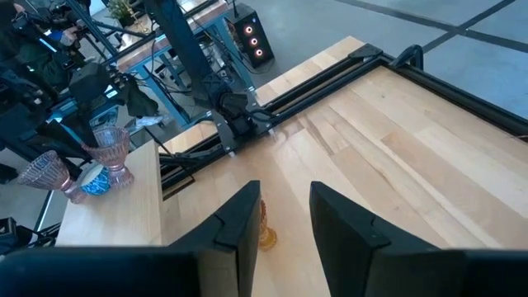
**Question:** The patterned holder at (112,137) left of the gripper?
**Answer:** Yes

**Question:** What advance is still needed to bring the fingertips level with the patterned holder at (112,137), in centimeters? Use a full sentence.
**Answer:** Looking down the gripper's axis, the fingertips are behind the patterned holder at (112,137) by 32.1cm.

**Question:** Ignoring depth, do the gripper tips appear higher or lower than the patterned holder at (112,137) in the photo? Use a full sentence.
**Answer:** In the photo, the gripper tips appear lower than the patterned holder at (112,137).

